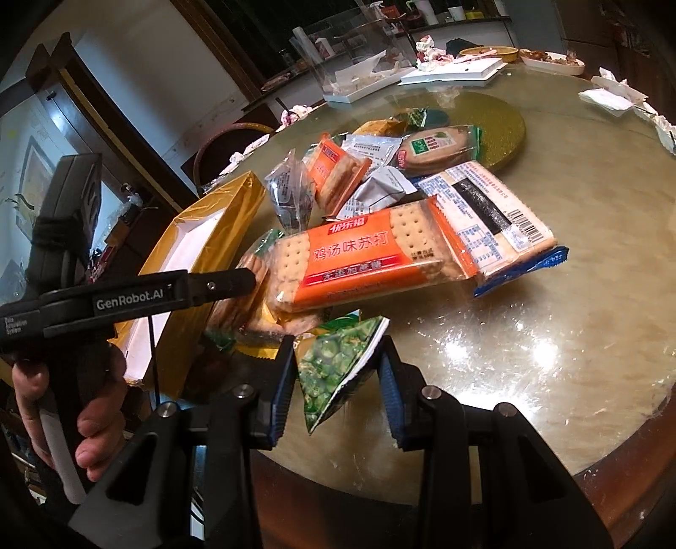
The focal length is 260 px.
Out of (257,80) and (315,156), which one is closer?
(315,156)

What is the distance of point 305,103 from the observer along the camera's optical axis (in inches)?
52.82

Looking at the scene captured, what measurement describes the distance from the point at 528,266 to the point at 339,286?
0.360ft

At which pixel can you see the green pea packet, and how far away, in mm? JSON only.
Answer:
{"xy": [333, 367], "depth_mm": 104}

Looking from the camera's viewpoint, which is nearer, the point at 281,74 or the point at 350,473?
the point at 350,473

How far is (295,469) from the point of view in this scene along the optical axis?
14.7cm

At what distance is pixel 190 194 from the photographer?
1.53 meters

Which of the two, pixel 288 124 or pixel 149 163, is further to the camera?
pixel 149 163

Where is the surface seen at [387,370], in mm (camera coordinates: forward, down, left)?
(96, 36, -20)

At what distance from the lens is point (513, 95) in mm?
282

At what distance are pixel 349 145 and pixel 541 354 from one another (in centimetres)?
28.1

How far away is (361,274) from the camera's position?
145 millimetres

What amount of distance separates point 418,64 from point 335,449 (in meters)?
0.72

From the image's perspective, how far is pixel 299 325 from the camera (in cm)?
16.7

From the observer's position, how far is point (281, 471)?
149 millimetres

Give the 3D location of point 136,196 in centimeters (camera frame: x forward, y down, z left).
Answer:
(109.5, -46.7, 113.1)

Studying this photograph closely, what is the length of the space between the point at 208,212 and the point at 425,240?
39.5 centimetres

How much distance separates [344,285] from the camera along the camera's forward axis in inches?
5.81
